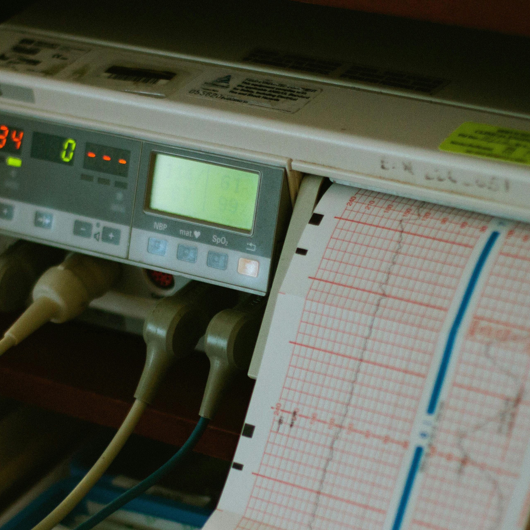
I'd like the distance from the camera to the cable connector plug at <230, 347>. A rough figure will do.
Approximately 27 inches.
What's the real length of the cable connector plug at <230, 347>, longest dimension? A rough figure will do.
Approximately 3 inches.
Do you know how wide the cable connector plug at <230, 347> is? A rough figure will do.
Approximately 1 inch.
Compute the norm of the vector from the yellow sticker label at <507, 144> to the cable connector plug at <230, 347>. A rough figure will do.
Approximately 7 inches.
